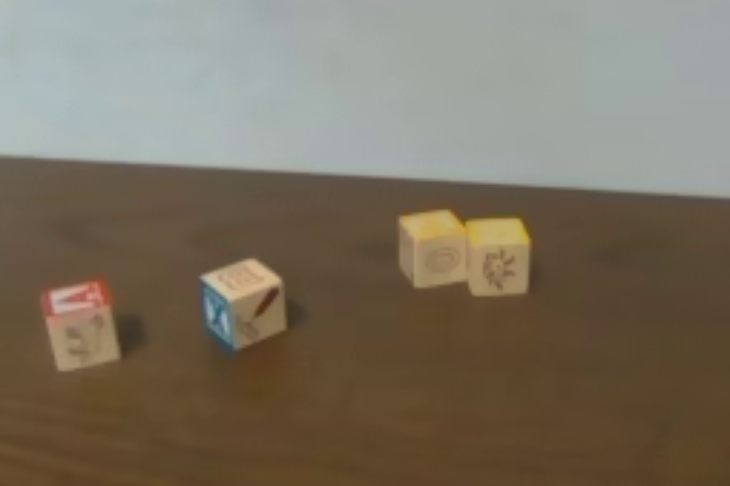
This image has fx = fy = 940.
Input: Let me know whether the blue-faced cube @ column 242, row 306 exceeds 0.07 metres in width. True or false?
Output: false
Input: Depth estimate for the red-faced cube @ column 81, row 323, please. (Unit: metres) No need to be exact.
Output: 0.42 metres
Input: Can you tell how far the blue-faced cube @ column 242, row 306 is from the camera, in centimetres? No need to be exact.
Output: 43 centimetres
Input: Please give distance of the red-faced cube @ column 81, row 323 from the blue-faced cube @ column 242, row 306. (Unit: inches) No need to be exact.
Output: 3 inches
